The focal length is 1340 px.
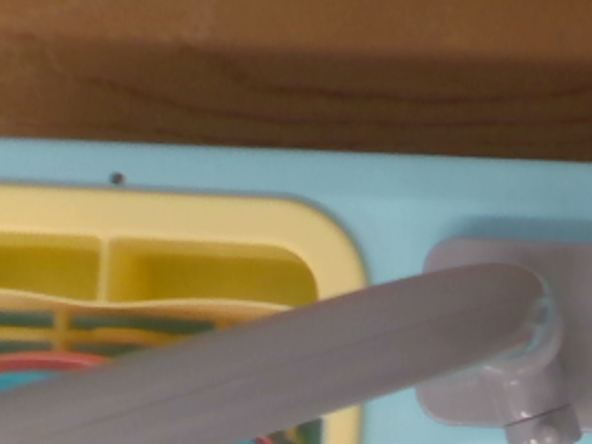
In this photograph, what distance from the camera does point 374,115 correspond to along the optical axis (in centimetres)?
48.2

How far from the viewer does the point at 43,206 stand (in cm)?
38.4

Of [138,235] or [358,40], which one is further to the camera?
[358,40]

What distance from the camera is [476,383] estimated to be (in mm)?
343

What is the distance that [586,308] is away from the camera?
344mm

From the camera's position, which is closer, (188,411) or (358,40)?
(188,411)

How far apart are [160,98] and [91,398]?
1.019 ft

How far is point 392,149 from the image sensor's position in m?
0.480

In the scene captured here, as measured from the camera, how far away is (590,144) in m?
0.468

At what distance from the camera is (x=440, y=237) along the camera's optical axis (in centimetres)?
36.9

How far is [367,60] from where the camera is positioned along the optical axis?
19.09 inches

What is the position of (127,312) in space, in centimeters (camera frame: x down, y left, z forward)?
(2.6, 4.7, 38.6)

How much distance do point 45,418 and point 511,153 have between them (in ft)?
1.004

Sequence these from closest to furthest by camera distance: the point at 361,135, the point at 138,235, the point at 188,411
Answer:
the point at 188,411
the point at 138,235
the point at 361,135

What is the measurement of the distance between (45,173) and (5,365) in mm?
62

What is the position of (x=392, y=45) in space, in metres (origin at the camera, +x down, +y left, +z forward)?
(-0.063, -0.034, 0.484)

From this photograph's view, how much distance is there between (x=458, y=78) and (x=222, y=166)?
12.7 cm

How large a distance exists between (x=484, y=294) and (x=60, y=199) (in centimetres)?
18.9

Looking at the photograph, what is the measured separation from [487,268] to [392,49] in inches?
10.44

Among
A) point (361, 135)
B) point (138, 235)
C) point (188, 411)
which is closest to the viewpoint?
point (188, 411)

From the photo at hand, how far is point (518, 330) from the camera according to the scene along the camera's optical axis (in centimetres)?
23.1

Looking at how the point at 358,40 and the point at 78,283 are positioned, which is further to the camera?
the point at 358,40

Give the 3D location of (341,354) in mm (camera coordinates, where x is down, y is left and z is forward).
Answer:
(20, -7, 204)
